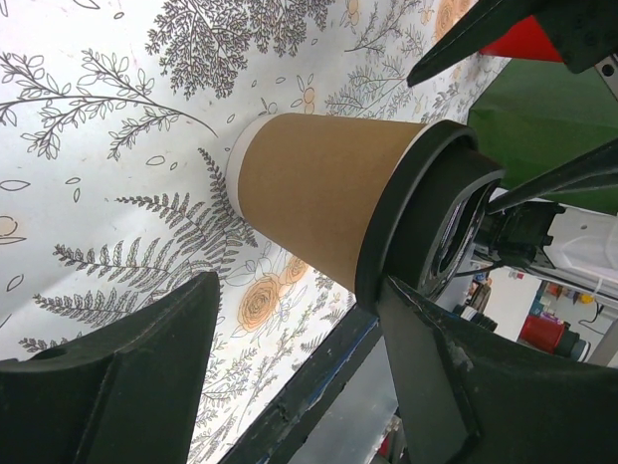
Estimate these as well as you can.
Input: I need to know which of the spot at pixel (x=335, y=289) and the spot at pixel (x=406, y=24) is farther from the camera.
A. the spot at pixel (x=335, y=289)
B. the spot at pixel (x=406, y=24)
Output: A
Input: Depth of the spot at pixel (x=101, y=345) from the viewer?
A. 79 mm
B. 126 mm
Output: A
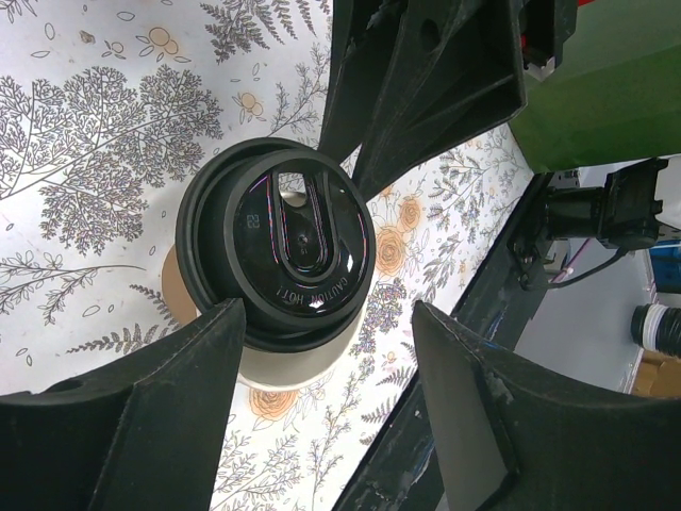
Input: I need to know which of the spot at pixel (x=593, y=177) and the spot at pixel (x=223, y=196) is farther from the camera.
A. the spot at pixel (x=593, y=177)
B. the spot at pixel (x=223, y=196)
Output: A
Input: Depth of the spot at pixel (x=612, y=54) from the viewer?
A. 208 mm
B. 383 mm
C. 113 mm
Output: B
